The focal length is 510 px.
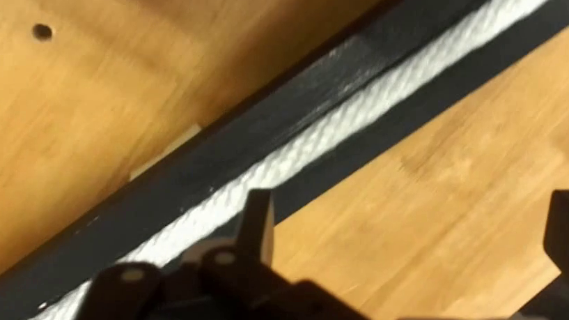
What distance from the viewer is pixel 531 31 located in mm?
255

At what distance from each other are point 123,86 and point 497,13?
20.2 centimetres

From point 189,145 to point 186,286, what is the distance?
0.151m

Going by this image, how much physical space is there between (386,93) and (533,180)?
0.198 m

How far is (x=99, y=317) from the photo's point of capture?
9.7cm

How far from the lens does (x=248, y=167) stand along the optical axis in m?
0.266

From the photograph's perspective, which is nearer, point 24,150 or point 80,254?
point 80,254

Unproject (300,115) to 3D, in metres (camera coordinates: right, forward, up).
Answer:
(0.008, 0.257, 0.022)

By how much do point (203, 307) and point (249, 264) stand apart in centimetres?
1.3

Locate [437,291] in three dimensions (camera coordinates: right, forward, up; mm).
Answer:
(131, 433, -113)

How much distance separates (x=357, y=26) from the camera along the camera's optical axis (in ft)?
0.797

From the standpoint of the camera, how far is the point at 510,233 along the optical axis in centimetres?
41.3

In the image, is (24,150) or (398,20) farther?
(24,150)

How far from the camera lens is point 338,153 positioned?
0.890 ft

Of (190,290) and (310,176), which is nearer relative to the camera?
(190,290)

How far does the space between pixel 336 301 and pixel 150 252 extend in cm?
20.4

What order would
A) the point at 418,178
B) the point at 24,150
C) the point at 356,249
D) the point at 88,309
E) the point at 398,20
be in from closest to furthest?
1. the point at 88,309
2. the point at 398,20
3. the point at 24,150
4. the point at 418,178
5. the point at 356,249

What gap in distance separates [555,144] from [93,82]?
32.0cm

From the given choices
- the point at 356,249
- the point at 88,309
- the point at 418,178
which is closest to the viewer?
the point at 88,309

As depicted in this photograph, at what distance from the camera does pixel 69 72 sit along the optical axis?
0.281 metres

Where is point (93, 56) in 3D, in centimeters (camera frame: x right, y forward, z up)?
(-10.1, 27.8, 5.5)

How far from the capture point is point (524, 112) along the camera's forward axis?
0.350 metres

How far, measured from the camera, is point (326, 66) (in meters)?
0.246
